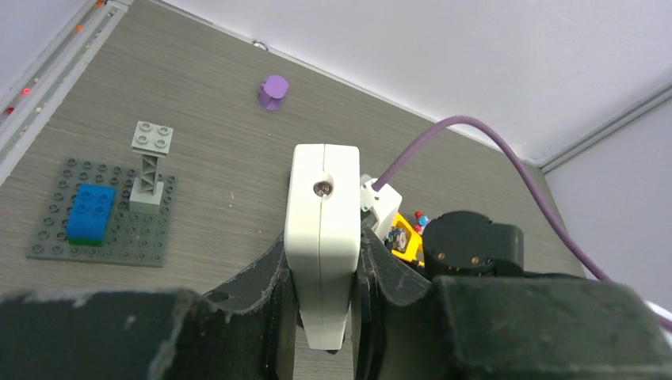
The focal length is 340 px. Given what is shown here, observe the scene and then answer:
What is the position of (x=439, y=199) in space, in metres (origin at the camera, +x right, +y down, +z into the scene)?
(0.217, 0.019, 0.718)

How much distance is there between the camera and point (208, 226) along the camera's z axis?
45.8cm

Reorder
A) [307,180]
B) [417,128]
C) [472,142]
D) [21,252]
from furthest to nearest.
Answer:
1. [472,142]
2. [417,128]
3. [21,252]
4. [307,180]

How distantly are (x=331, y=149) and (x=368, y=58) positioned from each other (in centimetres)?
73.1

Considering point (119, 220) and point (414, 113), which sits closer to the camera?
point (119, 220)

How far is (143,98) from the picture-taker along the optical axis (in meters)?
0.515

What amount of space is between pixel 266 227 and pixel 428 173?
0.404m

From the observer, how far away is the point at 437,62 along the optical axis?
774 millimetres

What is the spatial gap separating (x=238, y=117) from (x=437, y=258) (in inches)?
17.86

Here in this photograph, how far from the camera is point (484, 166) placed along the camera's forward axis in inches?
34.57

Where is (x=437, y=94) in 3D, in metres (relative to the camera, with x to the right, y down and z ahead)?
(0.252, -0.239, 0.846)

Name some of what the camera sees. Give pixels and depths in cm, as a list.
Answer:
- white remote control (323, 229): 8.8 cm

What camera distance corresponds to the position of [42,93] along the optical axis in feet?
1.481

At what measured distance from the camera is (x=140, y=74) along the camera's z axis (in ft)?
1.757

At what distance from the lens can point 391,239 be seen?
566mm

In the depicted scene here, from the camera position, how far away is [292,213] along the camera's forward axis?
9.0 centimetres

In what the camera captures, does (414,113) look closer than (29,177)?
No

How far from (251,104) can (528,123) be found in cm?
73.9
